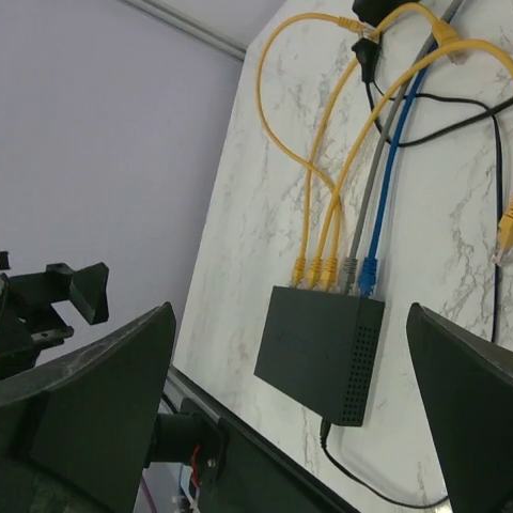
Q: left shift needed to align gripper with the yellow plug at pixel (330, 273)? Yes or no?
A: no
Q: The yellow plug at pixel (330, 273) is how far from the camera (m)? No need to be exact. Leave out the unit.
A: 0.39
